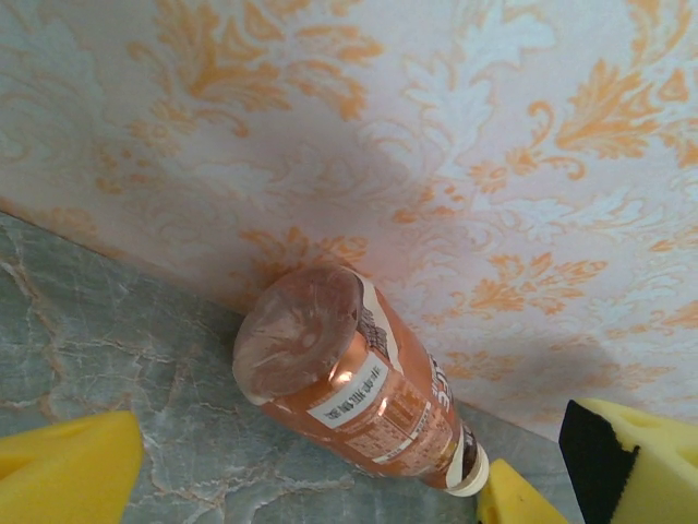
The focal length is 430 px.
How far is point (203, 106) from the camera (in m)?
0.107
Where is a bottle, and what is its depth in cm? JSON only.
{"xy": [331, 362], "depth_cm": 12.8}
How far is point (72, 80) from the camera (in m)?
0.102
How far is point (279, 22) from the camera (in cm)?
8.9
